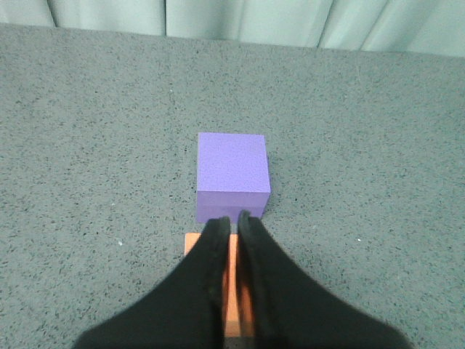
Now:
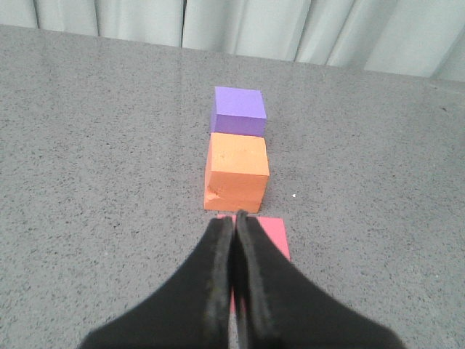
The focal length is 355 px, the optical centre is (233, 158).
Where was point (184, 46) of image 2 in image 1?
[169, 34]
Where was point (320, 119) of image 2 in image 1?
[350, 149]
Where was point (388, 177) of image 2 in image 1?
[443, 247]
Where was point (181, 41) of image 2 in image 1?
[164, 27]
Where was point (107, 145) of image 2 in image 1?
[55, 222]
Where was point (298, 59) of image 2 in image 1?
[324, 44]
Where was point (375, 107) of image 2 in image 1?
[426, 120]
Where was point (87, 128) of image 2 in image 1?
[29, 193]
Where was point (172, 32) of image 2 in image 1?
[151, 17]
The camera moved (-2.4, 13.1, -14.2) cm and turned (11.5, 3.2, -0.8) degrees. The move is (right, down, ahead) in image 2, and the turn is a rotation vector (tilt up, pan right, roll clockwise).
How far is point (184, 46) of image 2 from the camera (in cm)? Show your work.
Match in image 1: (169, 34)
Lens distortion: small
With the camera's turn undone = (169, 34) rotated by (-11.5, -3.2, 0.8) degrees = (153, 108)
Shift in y = 108 − 46 = 62 px
Pixels from centre = 108 − 158 = -50 px
Depth = (focal length × move down − pixels from centre × move ahead) ÷ shift = (355 × 13.1 − (-50) × (-14.2)) ÷ 62 = (4650.5 − 710) ÷ 62 = 3940.5 ÷ 62 = 63.6 cm
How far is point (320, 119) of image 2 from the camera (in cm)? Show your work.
Match in image 1: (350, 149)
Lens distortion: small
With the camera's turn undone = (350, 149) rotated by (-11.5, -3.2, 0.8) degrees = (330, 222)
Shift in y = 222 − 119 = 103 px
Pixels from centre = 222 − 158 = 64 px
Depth = (focal length × move down − pixels from centre × move ahead) ÷ shift = (355 × 13.1 − 64 × (-14.2)) ÷ 103 = (4650.5 − (-908.8)) ÷ 103 = 5559.3 ÷ 103 = 54.0 cm
